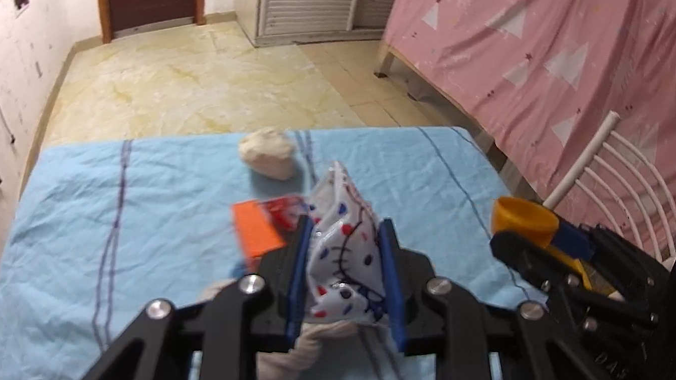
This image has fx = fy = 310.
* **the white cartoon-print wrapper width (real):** 23 mm
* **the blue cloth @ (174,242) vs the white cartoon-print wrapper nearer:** The white cartoon-print wrapper
